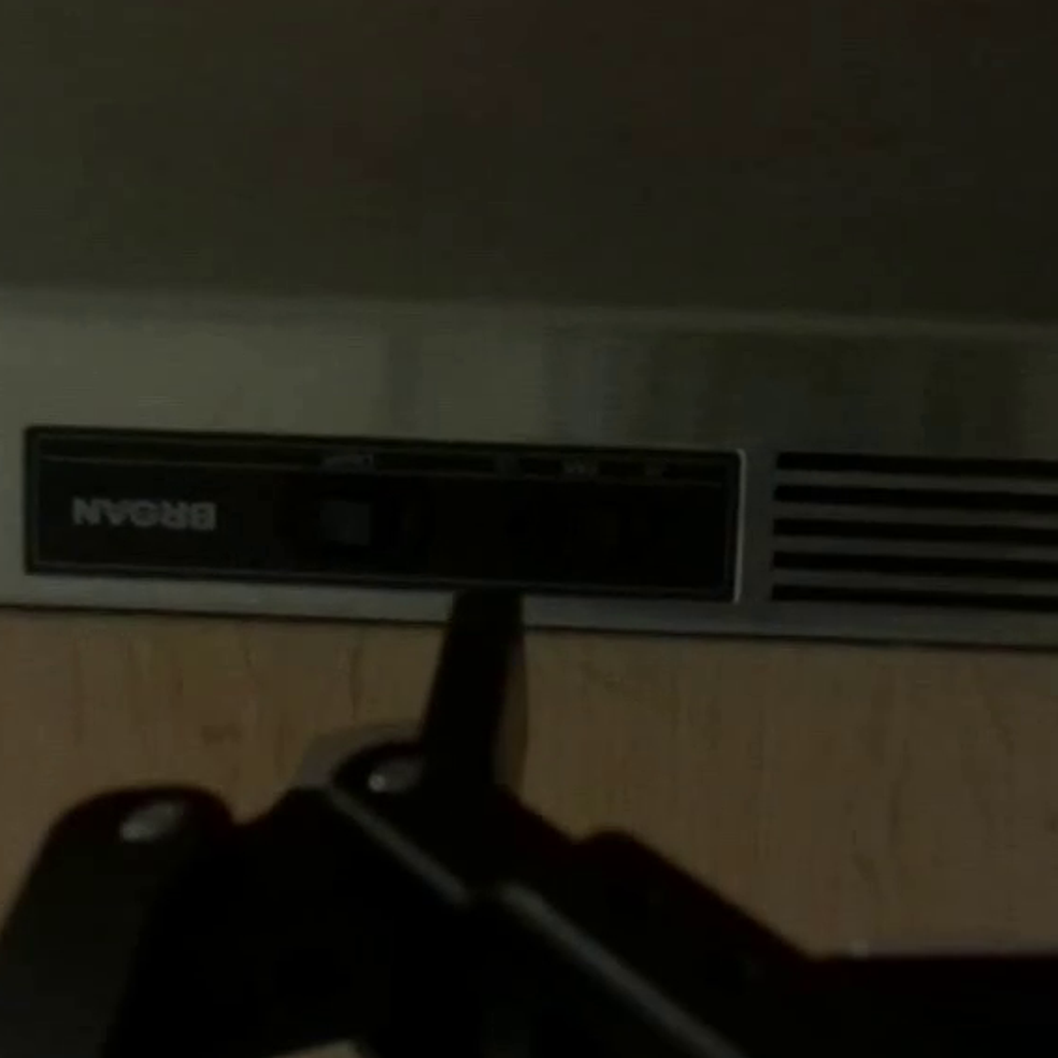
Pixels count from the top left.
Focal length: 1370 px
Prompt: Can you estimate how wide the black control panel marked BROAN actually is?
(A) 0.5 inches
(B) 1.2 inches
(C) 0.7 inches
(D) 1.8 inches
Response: (B)

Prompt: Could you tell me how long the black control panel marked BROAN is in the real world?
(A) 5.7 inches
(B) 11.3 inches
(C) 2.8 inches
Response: (A)

